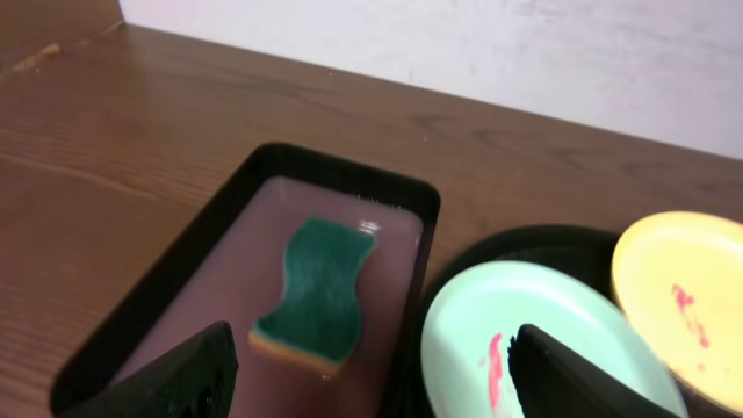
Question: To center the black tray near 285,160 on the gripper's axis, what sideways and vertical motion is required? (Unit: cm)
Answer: 9.1 cm to the left, then 5.3 cm down.

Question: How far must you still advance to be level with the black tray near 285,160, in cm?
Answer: 29.9 cm.

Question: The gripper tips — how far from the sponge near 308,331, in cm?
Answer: 17.3 cm.

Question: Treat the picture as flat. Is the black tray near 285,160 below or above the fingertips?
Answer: Above.

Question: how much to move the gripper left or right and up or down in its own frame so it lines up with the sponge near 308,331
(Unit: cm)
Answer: 4.4 cm to the left, then 11.5 cm down.

